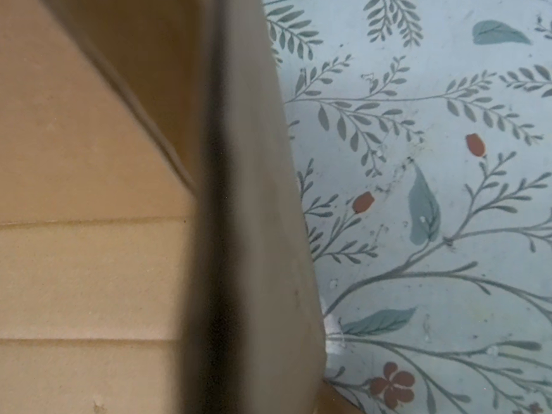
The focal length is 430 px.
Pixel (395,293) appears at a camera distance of 6.7 in.
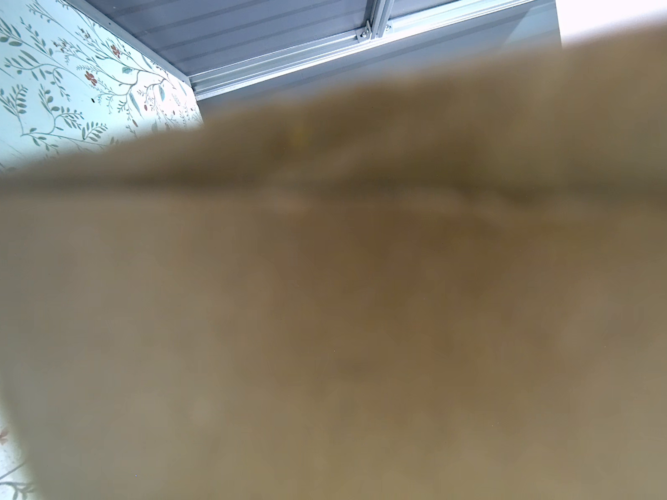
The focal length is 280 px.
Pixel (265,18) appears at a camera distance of 21.8 in.
